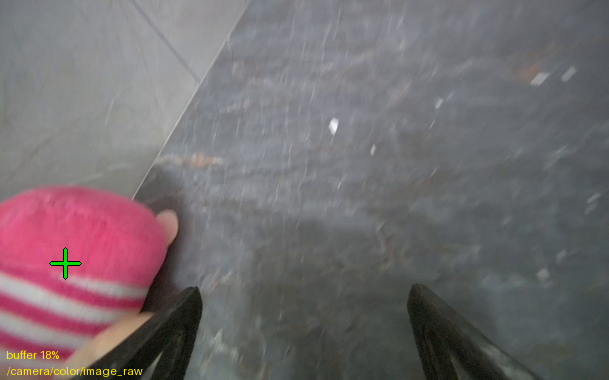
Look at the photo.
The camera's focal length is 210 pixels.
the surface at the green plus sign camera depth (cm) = 11
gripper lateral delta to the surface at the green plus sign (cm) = left 12
